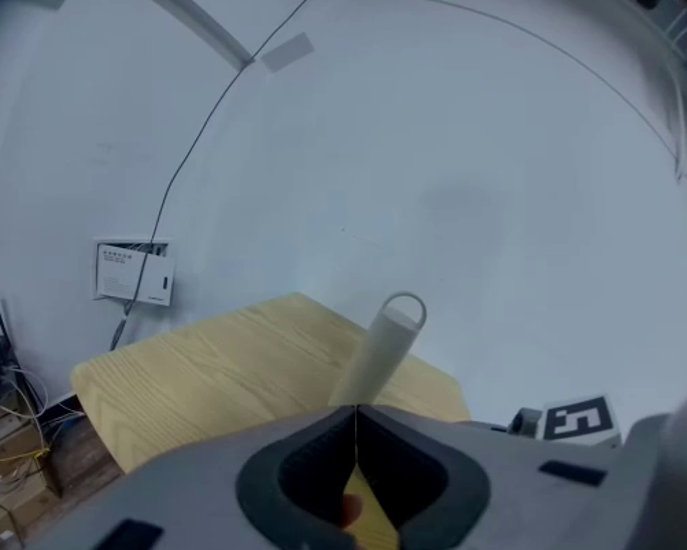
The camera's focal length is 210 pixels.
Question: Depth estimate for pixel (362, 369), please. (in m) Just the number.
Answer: 0.241

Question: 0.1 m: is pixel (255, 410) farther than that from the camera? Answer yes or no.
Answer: yes

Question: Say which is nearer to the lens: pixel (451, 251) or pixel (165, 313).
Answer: pixel (451, 251)

